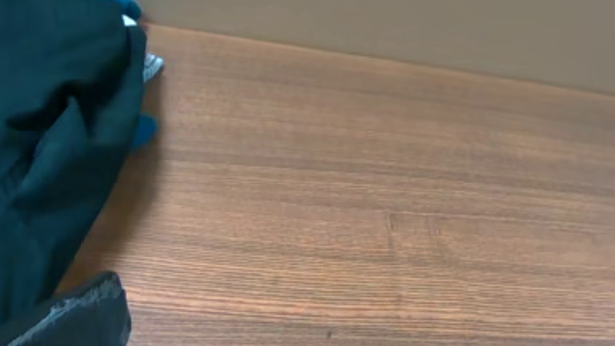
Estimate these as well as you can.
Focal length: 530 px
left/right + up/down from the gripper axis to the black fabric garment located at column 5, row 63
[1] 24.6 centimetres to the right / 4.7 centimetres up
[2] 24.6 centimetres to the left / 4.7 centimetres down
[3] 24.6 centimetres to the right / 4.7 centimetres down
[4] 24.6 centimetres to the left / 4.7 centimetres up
[2] 24.6 centimetres to the left / 4.7 centimetres down
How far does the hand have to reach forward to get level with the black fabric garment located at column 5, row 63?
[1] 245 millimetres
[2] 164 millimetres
[1] 245 millimetres
